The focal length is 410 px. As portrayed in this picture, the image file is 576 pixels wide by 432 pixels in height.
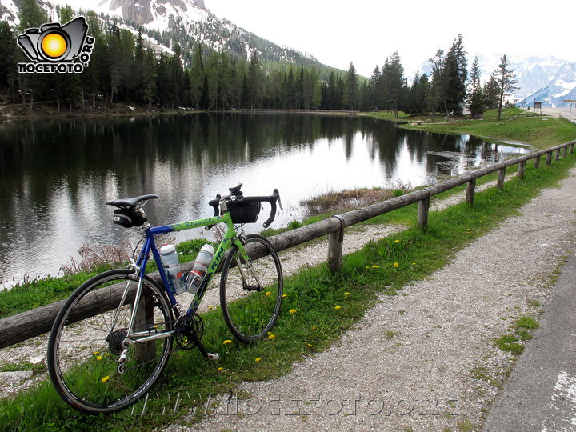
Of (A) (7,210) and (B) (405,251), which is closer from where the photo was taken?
(B) (405,251)

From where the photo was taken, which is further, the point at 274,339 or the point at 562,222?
the point at 562,222

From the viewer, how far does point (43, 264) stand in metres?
12.5

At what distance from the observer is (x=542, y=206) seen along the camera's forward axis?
462 inches

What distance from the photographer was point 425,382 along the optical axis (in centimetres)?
375

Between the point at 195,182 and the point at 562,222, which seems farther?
the point at 195,182

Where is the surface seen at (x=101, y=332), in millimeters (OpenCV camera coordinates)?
(-1532, 955, 3322)

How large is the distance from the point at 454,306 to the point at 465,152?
40.0 m

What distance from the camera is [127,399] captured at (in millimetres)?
3176

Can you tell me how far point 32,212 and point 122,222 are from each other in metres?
17.7

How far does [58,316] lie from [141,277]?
0.63 m

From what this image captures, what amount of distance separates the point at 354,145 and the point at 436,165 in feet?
54.6

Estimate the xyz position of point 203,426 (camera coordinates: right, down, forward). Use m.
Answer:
(-0.65, 1.61, 3.10)

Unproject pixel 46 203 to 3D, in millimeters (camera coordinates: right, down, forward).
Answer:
(-11510, -590, 19266)

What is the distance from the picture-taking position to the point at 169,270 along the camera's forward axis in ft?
11.3

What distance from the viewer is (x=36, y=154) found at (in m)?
32.9

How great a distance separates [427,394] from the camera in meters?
3.58

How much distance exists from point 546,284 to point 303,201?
14.8 m

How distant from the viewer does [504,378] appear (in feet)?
12.5

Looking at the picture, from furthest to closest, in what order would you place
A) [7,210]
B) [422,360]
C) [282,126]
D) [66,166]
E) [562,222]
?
[282,126] > [66,166] > [7,210] > [562,222] > [422,360]

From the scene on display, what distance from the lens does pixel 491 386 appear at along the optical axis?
3.70 meters

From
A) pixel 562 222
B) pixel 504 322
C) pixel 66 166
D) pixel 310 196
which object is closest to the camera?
pixel 504 322

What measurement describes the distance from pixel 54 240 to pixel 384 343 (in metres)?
14.1
